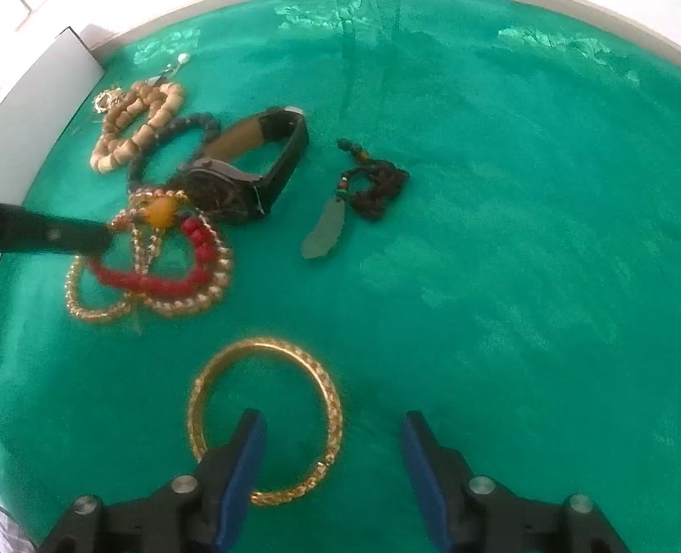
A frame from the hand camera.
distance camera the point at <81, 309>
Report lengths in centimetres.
17.0 cm
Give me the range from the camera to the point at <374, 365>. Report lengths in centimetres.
13.1 cm
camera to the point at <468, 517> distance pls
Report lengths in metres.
0.059 m
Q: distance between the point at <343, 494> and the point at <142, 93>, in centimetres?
32.7 cm
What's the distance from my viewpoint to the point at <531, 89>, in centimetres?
17.6 cm
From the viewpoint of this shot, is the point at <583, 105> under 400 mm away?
Yes
